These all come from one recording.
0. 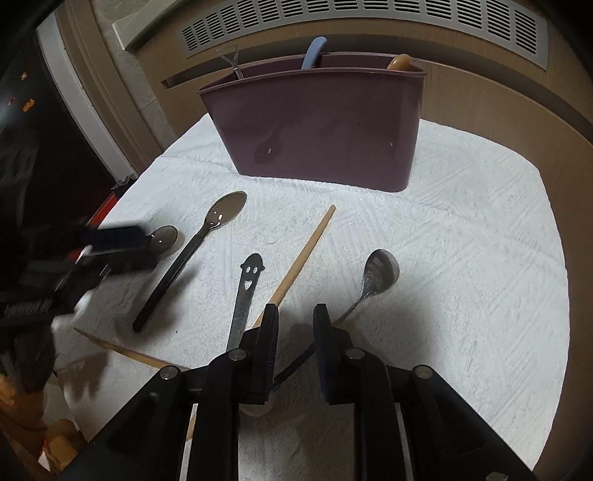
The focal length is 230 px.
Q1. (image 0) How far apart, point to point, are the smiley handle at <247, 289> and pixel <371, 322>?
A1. 9 centimetres

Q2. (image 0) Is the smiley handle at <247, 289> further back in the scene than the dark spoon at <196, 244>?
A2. No

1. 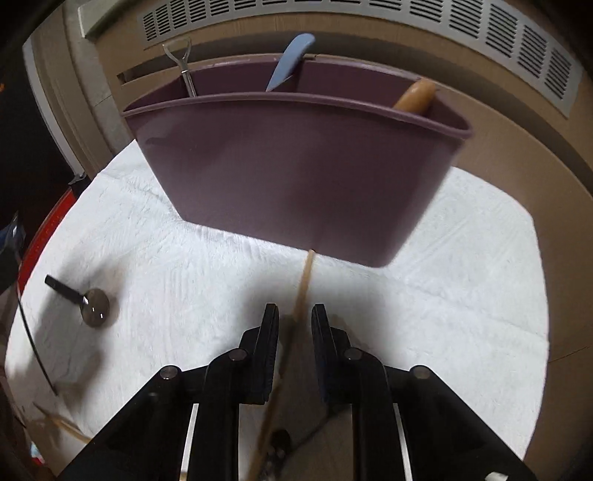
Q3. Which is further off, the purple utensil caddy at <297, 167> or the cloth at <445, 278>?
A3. The cloth

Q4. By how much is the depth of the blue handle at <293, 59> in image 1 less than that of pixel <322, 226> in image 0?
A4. 7 centimetres

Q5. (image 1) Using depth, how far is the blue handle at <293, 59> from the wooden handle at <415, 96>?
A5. 8 centimetres

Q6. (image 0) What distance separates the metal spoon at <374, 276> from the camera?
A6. 14 centimetres

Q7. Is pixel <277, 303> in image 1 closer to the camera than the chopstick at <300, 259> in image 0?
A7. Yes

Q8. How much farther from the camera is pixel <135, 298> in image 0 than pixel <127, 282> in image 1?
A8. 3 centimetres

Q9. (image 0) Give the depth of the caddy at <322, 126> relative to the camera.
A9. 15 centimetres

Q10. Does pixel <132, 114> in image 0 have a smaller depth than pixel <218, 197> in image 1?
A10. No

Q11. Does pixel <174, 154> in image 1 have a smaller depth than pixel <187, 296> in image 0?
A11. Yes

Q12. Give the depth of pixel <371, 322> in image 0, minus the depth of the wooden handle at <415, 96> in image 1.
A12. 4 centimetres

